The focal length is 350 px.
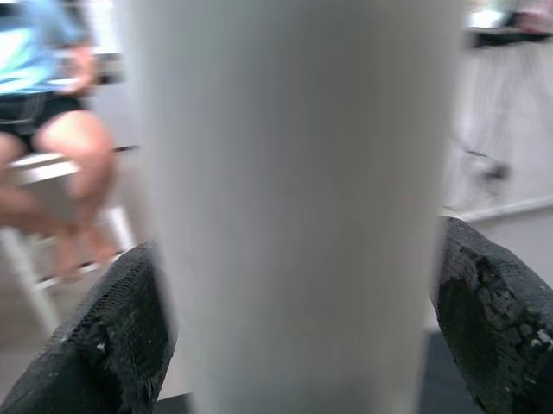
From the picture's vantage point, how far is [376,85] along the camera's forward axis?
0.04m

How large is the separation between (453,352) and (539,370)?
0.083 feet

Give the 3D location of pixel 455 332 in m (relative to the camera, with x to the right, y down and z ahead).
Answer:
(0.039, 0.028, 0.076)

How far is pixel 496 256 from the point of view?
0.07 meters

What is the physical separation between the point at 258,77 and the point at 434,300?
70 millimetres

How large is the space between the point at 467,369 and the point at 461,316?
0.035ft

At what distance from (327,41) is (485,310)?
0.06 meters

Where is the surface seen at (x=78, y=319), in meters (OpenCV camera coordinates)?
(-0.034, 0.020, 0.059)

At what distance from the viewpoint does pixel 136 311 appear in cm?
6.5

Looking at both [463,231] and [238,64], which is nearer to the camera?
[238,64]

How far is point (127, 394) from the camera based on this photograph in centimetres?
6.5

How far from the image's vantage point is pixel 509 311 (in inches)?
2.40

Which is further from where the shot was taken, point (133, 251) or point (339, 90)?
point (133, 251)

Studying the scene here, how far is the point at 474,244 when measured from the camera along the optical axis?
70 millimetres

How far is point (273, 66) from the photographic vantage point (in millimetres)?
40

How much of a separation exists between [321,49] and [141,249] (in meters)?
0.06

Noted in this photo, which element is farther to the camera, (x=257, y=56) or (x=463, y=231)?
(x=463, y=231)

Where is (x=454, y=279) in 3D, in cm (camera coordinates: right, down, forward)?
(3.7, 1.6, 7.2)

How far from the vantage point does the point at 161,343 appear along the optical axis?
2.85 inches

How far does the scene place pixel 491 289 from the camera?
0.206 ft
